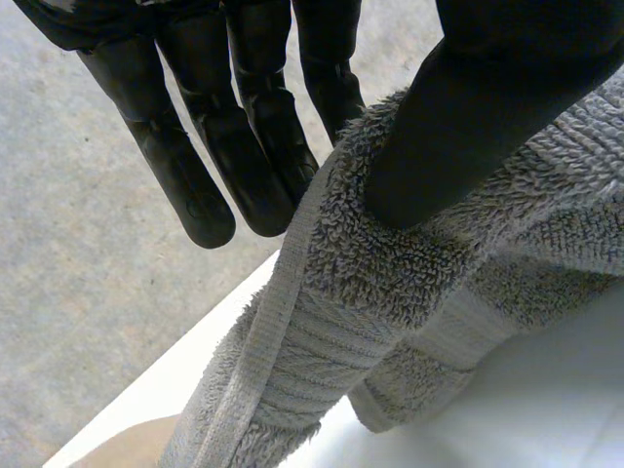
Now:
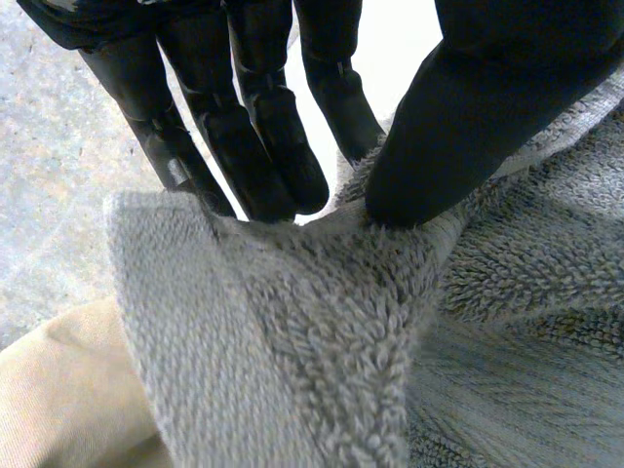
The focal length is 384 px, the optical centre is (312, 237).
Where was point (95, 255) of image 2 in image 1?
[84, 378]
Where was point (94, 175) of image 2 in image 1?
[111, 299]
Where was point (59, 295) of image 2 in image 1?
[34, 415]
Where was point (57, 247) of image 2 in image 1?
[51, 363]
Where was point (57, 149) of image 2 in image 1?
[85, 271]
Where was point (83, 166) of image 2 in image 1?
[104, 289]
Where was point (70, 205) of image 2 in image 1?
[79, 324]
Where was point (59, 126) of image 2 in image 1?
[95, 252]
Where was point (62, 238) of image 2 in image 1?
[60, 355]
